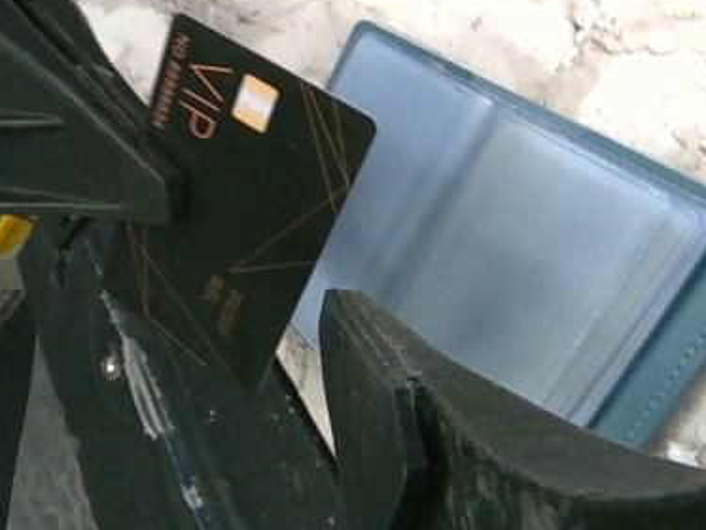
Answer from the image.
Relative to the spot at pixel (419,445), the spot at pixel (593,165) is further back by 12.6cm.
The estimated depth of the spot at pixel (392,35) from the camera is 27.9cm.
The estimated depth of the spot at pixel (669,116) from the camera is 21.8cm.
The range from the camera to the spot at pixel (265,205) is 18.6cm.
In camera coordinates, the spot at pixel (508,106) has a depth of 24.4cm.
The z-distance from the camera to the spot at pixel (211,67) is 17.6cm.
